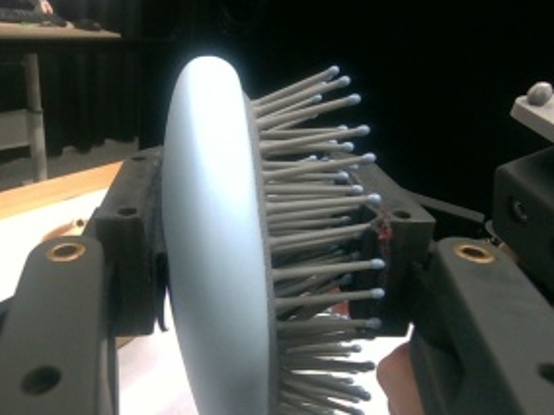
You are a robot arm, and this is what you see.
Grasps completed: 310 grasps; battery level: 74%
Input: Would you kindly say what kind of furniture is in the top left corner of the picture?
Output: It appears to be a table or desk.
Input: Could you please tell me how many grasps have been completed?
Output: 310 grasps.
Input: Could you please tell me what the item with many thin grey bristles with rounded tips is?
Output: A hairbrush.
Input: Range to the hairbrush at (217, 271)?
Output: approx. 7.4 cm
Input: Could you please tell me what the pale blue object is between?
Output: It is between the two dark jaws of the gripper.
